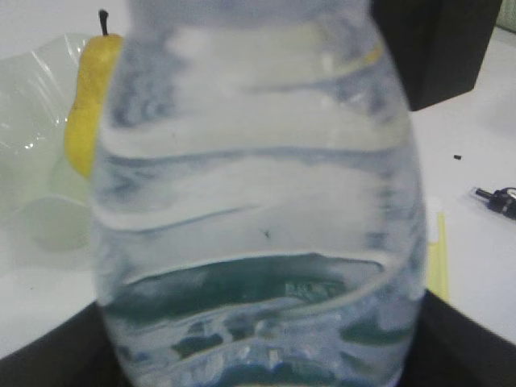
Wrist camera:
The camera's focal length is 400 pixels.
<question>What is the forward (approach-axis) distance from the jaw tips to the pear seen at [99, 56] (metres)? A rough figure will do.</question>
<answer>Approx. 0.12 metres.</answer>
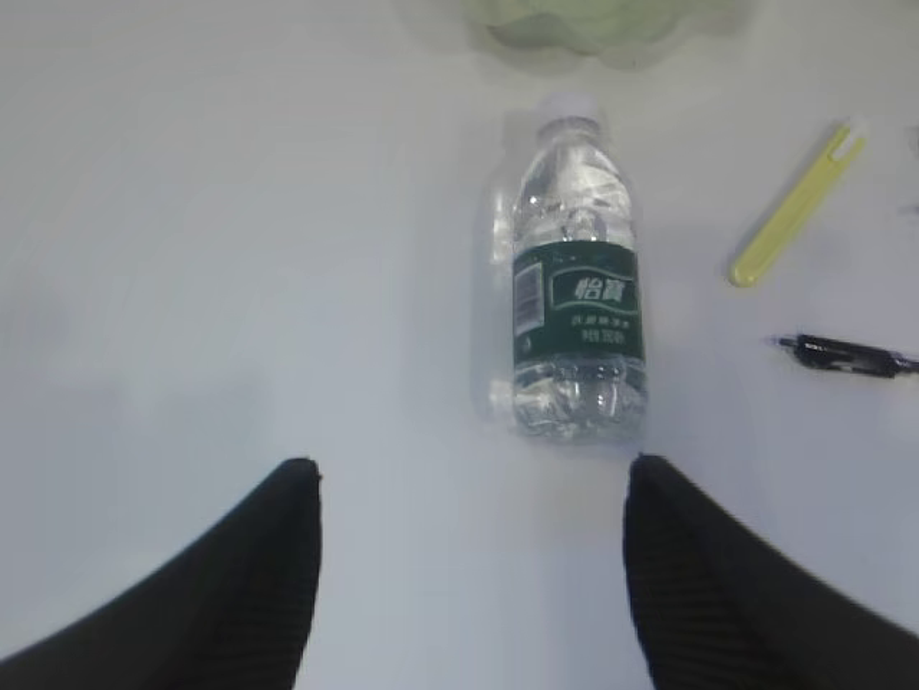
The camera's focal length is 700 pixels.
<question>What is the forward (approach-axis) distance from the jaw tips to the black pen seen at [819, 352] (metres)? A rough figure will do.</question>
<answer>Approx. 0.23 metres.</answer>
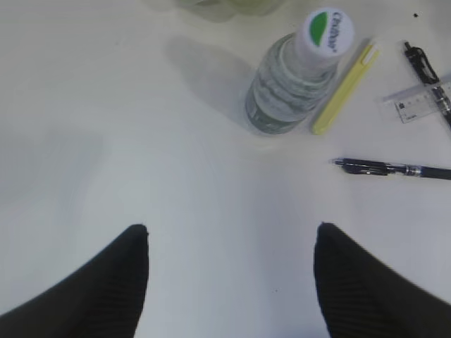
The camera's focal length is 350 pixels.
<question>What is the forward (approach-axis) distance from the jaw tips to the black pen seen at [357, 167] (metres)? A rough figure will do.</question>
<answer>Approx. 0.24 metres.</answer>
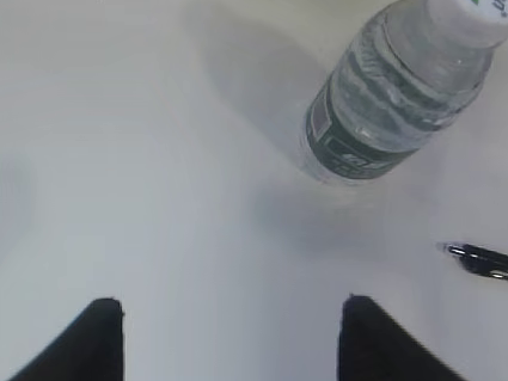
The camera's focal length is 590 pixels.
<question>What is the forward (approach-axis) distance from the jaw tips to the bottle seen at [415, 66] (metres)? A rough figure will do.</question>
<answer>Approx. 0.13 metres.</answer>
